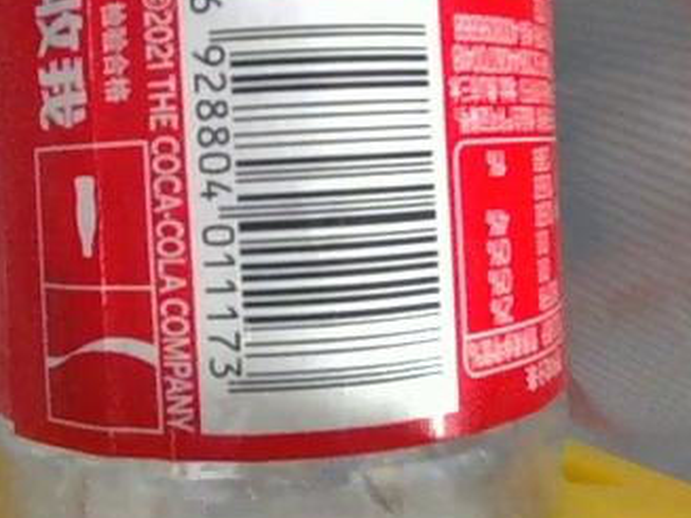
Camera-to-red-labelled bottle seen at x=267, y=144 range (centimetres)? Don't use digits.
Six centimetres
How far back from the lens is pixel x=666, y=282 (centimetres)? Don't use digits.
Twenty centimetres
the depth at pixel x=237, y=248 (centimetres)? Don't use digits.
Six centimetres
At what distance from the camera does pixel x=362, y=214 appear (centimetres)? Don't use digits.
Six centimetres
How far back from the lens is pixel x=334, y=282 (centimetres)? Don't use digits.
Six centimetres
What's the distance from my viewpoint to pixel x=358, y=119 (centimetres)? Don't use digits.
Six centimetres
